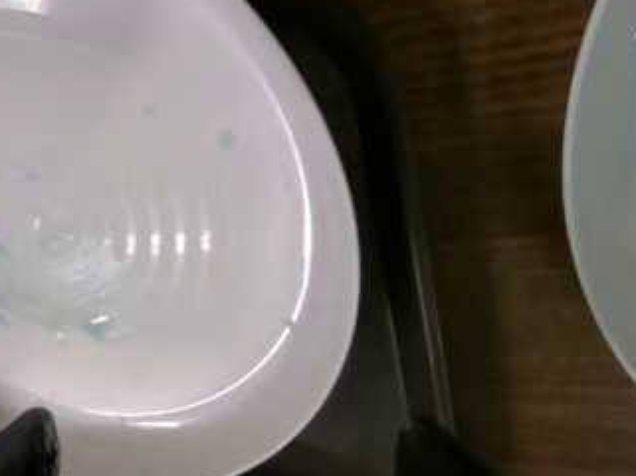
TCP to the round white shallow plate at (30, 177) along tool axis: 9.5 centimetres.
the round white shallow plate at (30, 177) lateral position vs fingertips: Left by 5.5 centimetres.
